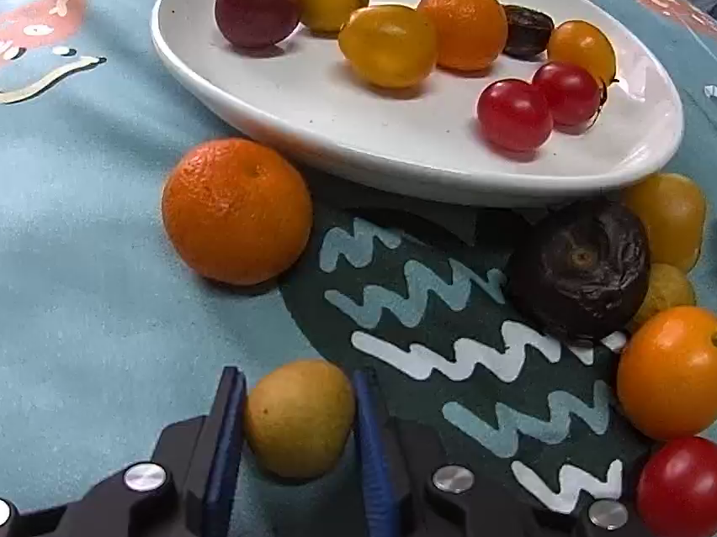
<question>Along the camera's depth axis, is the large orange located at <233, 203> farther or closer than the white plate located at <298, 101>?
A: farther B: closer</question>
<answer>B: closer</answer>
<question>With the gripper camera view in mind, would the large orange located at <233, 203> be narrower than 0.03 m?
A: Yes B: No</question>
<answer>B: No</answer>
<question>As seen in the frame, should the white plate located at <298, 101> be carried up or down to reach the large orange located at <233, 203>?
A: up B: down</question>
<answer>B: down</answer>
